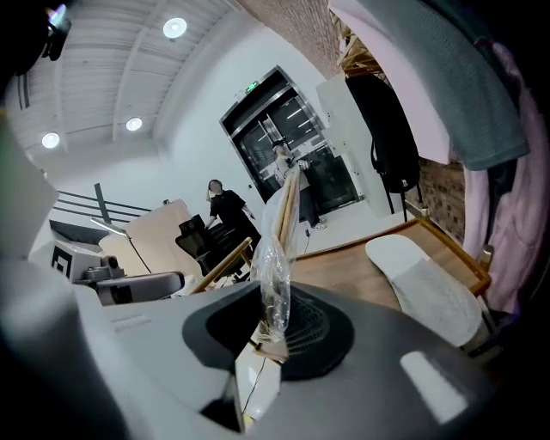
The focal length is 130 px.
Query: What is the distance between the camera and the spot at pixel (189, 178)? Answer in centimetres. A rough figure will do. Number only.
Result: 390
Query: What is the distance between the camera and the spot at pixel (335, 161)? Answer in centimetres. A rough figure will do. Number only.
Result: 233
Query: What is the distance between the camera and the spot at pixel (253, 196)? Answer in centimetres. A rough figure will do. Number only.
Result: 327
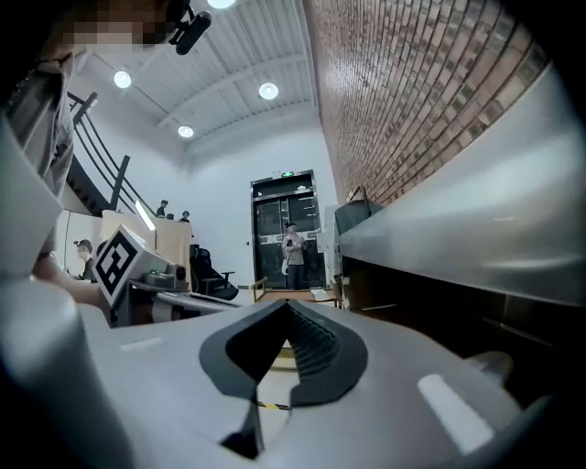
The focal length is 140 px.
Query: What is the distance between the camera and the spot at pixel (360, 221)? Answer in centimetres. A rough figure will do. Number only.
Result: 104
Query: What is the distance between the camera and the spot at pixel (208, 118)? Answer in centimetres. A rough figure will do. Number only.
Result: 380
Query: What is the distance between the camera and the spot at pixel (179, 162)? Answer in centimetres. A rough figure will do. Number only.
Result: 447
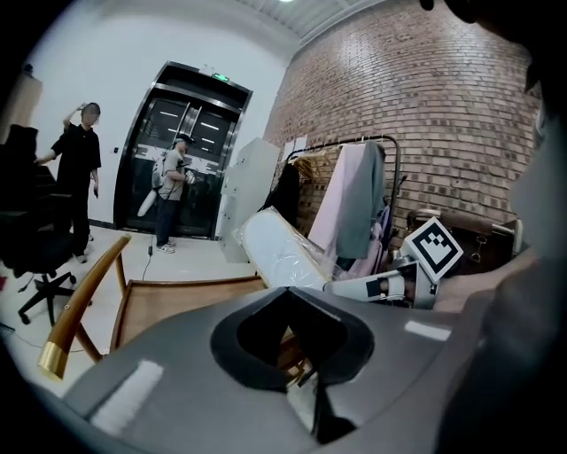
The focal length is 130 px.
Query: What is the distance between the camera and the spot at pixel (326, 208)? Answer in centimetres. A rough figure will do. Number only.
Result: 58
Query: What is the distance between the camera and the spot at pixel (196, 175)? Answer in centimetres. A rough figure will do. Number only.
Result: 221
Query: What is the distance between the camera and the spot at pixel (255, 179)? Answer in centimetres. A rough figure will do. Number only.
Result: 181
